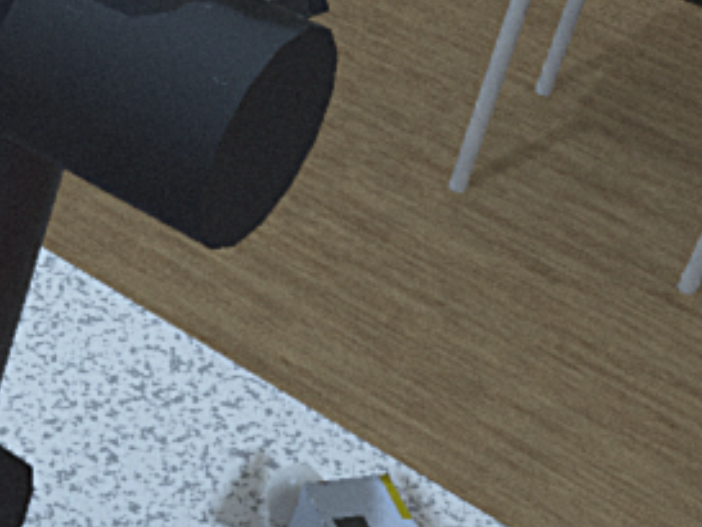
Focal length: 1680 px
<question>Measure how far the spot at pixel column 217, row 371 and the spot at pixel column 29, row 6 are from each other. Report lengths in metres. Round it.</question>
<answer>roughly 0.5 m</answer>
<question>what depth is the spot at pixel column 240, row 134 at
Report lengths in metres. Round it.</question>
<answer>roughly 0.7 m</answer>
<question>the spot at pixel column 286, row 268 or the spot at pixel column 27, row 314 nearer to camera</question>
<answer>the spot at pixel column 27, row 314</answer>
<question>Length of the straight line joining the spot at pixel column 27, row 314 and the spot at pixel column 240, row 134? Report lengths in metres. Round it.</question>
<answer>roughly 0.6 m</answer>
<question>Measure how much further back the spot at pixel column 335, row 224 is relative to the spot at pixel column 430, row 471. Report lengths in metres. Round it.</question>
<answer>roughly 0.4 m</answer>
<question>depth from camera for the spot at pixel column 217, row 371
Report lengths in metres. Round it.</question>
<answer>roughly 1.2 m</answer>
